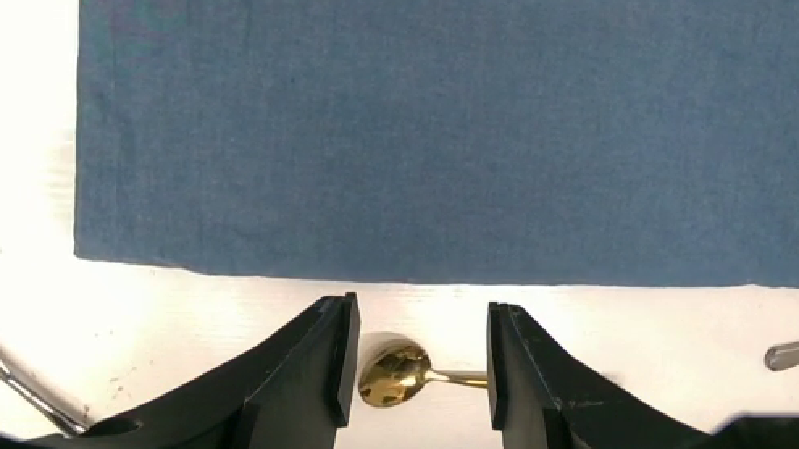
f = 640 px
Q: Where in the image do you see a gold spoon, and how far from the camera (in m)? It may not be in the frame, in which case answer None.
A: (396, 372), 0.352m
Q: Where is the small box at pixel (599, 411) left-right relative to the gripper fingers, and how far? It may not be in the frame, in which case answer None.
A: None
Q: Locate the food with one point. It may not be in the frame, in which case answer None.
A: None
